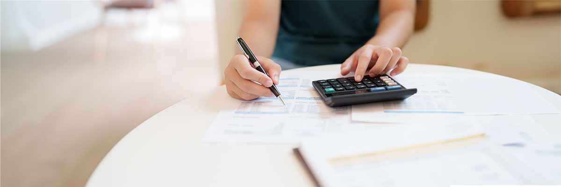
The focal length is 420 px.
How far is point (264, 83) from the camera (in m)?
0.689
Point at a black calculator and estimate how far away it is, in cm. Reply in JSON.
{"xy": [361, 90], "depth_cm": 67.4}
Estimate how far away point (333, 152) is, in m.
0.516
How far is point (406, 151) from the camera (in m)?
0.522
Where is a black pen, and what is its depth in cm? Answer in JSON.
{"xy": [257, 65], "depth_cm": 72.3}
